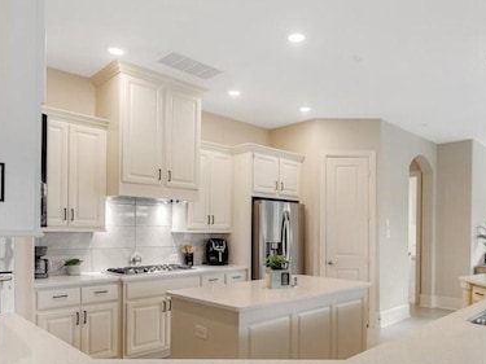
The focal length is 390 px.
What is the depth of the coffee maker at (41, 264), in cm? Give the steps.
Edge pixels: (41, 245), (41, 278)
True size ≈ 28.5 cm
Size in the image = 278 - 245 = 33 px
Depth = focal length * true size / size in the image = 390 * 28.5 / 33 = 336.8 cm
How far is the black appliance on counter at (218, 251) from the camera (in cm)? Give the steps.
Edge pixels: (216, 237), (216, 265)
True size ≈ 34.5 cm
Size in the image = 265 - 237 = 28 px
Depth = focal length * true size / size in the image = 390 * 34.5 / 28 = 480.5 cm
